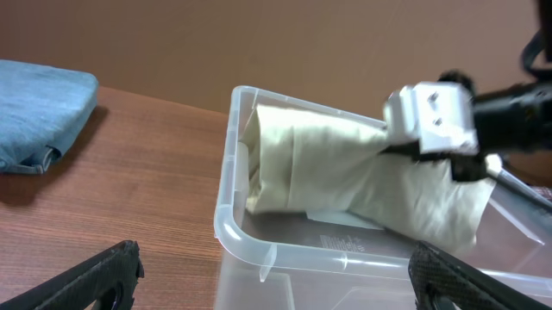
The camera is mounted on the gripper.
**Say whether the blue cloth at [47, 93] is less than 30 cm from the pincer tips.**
no

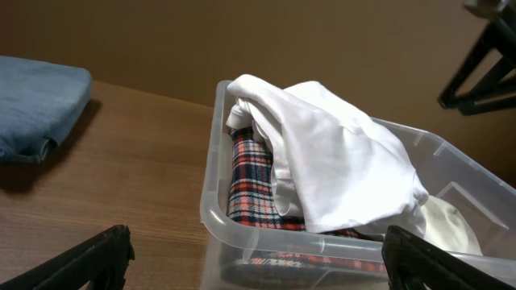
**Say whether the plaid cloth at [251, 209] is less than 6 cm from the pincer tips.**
no

